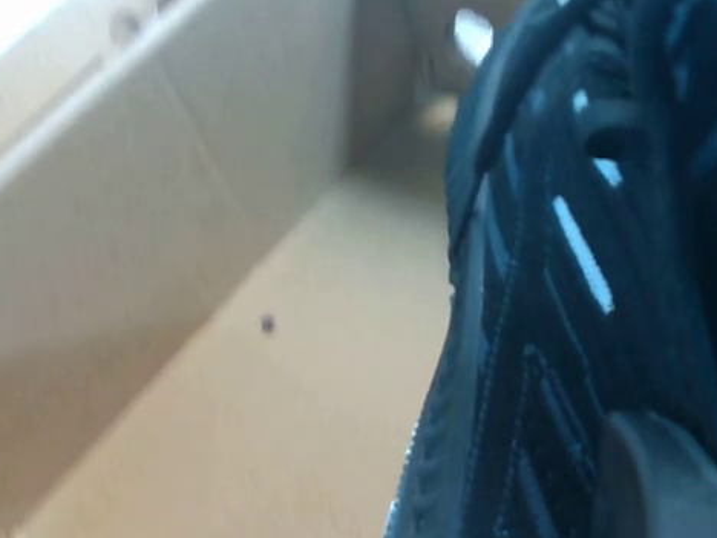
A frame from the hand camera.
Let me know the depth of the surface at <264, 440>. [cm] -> Its depth is about 37.8 centimeters.
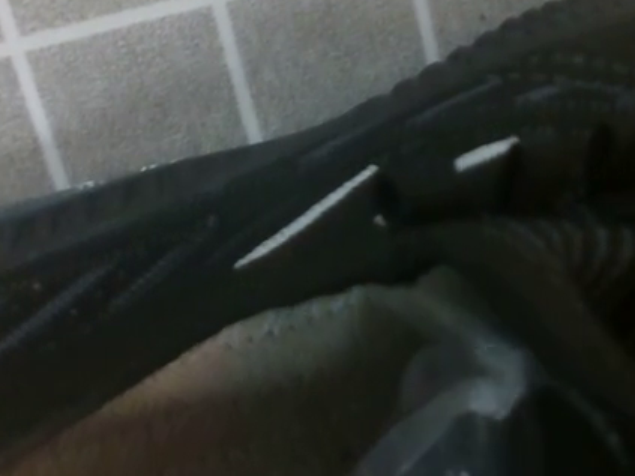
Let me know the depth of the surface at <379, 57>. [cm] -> Its depth is about 18.6 centimeters.
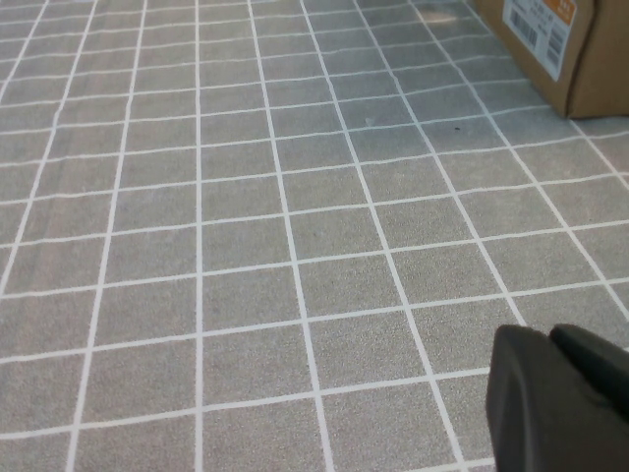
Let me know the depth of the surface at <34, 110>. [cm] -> Its depth is about 43.7 centimeters.
